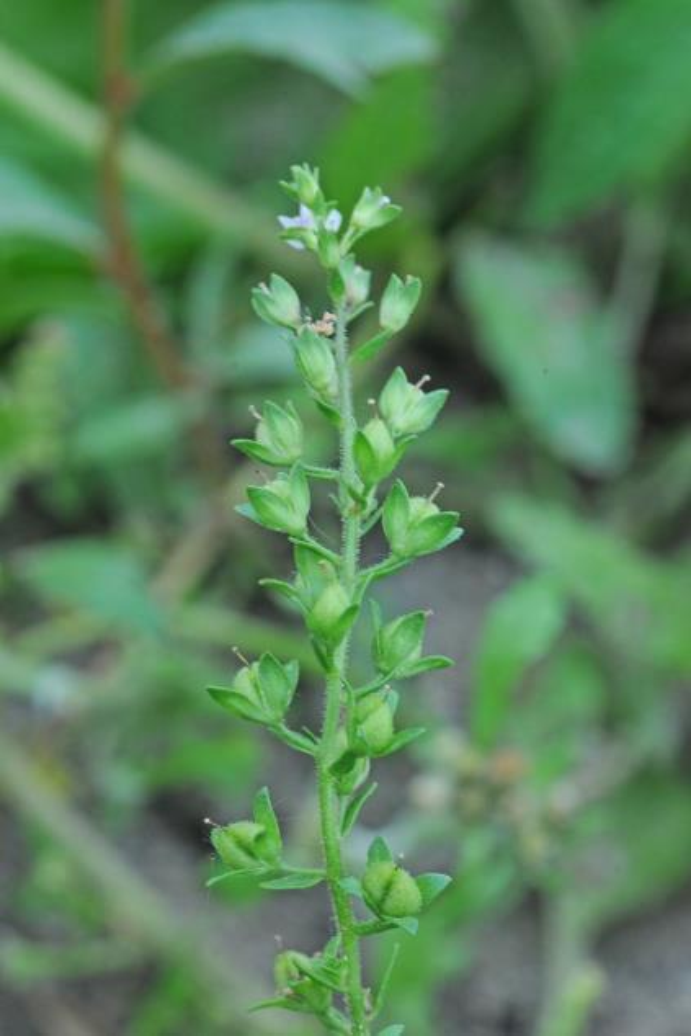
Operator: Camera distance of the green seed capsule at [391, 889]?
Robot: approximately 14.9 centimeters
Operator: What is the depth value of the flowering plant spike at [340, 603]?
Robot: approximately 14.8 centimeters
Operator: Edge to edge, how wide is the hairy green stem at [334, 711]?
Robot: approximately 0.1 centimeters
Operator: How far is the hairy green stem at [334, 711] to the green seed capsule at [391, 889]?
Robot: approximately 1.1 centimeters
